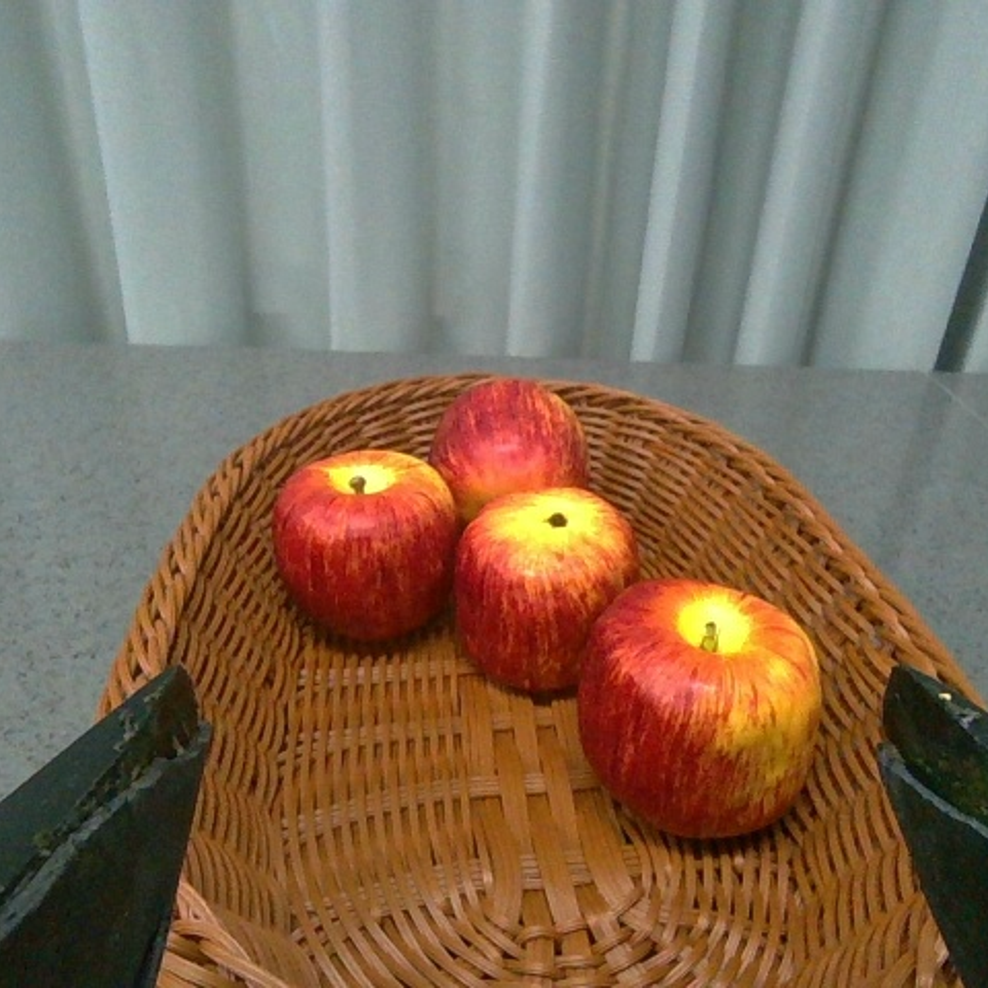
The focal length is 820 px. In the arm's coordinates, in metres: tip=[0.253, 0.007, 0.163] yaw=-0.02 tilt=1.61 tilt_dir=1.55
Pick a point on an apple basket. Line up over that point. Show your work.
Apple basket: pixel (408, 824)
Going straight down, the gripper lands: below the picture
Gap right in the picture ≈ -0.019 m
Gap up in the picture ≈ 0.096 m
Picture right, in the arm's axes = (cos(yaw), sin(yaw)) = (cos(-0.02), sin(-0.02)) = (1.000, -0.020)
Picture up, in the arm's axes = (-sin(yaw), cos(yaw)) = (0.020, 1.000)
Move = gap right · picture right + gap up · picture up = -0.019 · (1.000, -0.020) + 0.096 · (0.020, 1.000) = (-0.017, 0.096) m
Goal = tip + move = (0.253, 0.007) + (-0.017, 0.096) = (0.236, 0.103) m
Distance to move = √((-0.017)² + 0.096²) = 0.097 m
Lined up before moving (within 0.02 m)? 0.097 ≥ 0.02, so no
